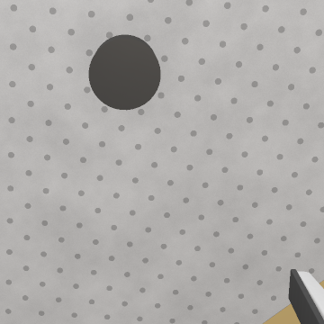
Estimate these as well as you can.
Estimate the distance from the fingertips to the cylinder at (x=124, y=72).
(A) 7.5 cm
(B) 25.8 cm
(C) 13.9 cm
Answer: (B)
